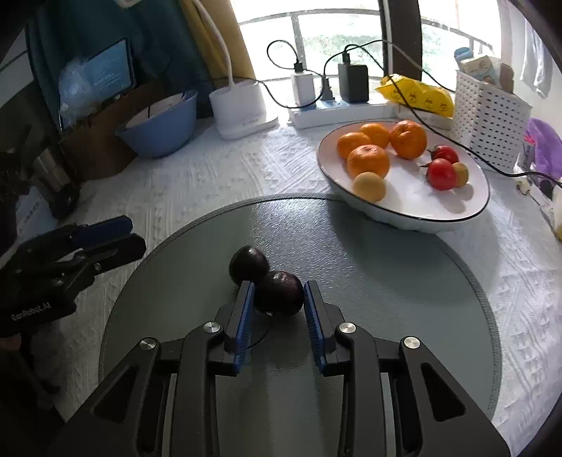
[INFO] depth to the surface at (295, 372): 0.10 meters
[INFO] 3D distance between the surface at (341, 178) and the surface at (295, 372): 0.16 meters
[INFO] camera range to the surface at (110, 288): 0.17 meters
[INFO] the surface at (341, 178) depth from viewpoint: 0.19 meters
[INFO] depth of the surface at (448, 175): 0.14 meters
